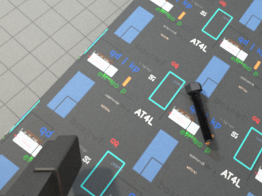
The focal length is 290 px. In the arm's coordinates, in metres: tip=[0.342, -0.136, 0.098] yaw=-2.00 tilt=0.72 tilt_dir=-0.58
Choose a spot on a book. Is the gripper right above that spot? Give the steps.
Book: at (157, 121)
Going straight down, the gripper lands at: (169, 155)
Gap right in the image ≈ -0.007 m
Gap up in the image ≈ 0.017 m
Image right, in the arm's axes = (cos(yaw), sin(yaw)) = (cos(-2.00), sin(-2.00)) = (-0.416, -0.909)
Image up, in the arm's axes = (-sin(yaw), cos(yaw)) = (0.909, -0.416)
Move = gap right × image right + gap up × image up = -0.007 × (-0.416, -0.909) + 0.017 × (0.909, -0.416) = (0.018, -0.001) m
Goal = tip + move = (0.342, -0.136) + (0.018, -0.001) = (0.360, -0.137) m
Distance to move = √(0.018² + (-0.001)²) = 0.018 m
Lined up (within 0.02 m)? 0.018 < 0.02, so yes
